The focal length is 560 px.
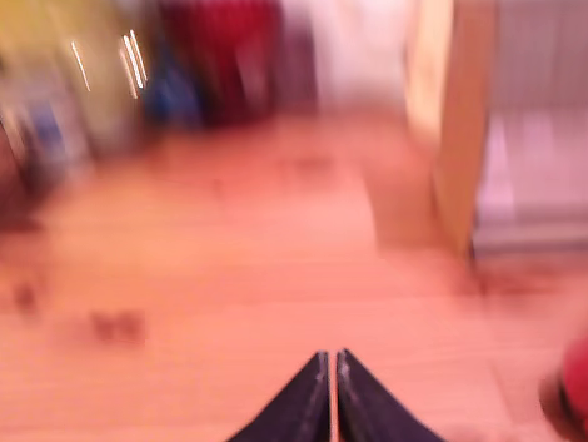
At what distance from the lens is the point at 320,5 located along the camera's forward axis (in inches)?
24.13

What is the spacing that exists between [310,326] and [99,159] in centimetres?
31.1

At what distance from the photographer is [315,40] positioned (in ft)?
2.064

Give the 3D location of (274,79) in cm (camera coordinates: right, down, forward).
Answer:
(-2.1, -15.7, 63.6)

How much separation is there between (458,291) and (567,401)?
95 mm

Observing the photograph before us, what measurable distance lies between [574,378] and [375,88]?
0.451 m

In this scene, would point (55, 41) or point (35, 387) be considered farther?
point (55, 41)

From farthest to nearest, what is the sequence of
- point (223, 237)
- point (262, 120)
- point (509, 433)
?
1. point (262, 120)
2. point (223, 237)
3. point (509, 433)

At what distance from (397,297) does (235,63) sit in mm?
370

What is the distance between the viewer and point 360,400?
100 millimetres

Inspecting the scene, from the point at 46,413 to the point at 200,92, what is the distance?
15.76 inches

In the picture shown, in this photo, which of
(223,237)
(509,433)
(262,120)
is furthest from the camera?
(262,120)

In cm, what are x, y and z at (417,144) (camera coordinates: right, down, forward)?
(11.5, -7.1, 52.6)

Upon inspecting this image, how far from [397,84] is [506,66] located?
34.2 centimetres

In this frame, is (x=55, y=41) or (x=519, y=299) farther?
(x=55, y=41)

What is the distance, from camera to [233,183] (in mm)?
485

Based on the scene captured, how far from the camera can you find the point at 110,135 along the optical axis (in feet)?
1.839

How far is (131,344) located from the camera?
0.328m

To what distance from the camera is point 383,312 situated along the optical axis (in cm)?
33.6

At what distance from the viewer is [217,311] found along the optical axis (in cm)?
34.8

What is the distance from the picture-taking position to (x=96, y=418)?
0.284m

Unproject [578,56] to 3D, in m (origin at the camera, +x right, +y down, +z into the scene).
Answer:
(0.153, -0.088, 0.305)
